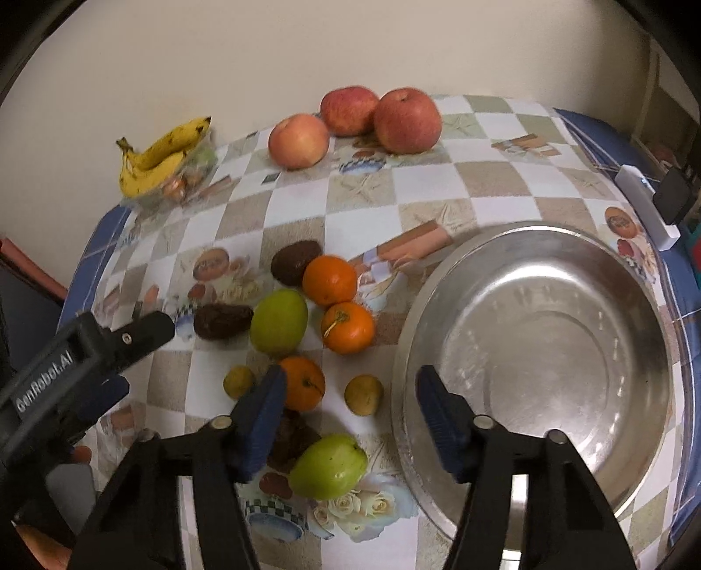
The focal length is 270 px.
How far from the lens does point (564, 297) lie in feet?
0.540

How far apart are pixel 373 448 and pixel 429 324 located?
3.54 inches

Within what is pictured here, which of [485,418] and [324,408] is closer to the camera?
[485,418]

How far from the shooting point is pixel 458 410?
0.080 metres

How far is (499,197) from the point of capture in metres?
0.206

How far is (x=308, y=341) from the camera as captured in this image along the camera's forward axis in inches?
7.99

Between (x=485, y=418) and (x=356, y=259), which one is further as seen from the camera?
(x=356, y=259)

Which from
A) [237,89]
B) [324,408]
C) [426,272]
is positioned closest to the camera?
[324,408]

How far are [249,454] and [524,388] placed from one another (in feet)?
0.570

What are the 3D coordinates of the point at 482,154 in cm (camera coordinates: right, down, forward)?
(14.9, -16.5, 24.3)

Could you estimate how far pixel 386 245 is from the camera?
0.712 feet

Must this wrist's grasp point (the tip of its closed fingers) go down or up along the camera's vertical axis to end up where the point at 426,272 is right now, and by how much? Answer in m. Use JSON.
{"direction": "up", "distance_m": 0.059}

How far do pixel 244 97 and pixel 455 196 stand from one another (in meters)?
0.374

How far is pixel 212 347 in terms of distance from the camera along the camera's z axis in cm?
22.2

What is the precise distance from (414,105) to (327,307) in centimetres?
22.3

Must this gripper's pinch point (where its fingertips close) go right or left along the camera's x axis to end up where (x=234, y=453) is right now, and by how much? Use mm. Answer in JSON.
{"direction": "left", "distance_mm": 36}

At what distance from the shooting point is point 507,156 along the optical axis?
9.31 inches

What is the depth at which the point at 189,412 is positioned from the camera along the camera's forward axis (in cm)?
19.8

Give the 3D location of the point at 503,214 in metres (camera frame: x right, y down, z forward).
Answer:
(0.135, -0.076, 0.199)

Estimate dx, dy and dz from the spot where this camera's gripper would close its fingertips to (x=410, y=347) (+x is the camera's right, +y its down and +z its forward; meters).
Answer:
(0.034, -0.010, 0.021)

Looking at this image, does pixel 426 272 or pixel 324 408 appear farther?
pixel 426 272

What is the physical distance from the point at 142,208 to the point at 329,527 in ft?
1.780

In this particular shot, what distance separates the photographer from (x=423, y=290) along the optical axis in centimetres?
16.3

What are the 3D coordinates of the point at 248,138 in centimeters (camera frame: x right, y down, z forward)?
(-17.4, -28.1, 38.0)

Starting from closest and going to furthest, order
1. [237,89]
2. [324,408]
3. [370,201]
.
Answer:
[324,408] → [370,201] → [237,89]

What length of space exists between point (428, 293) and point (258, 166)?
1.002 ft

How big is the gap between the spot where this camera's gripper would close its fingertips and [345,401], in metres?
0.046
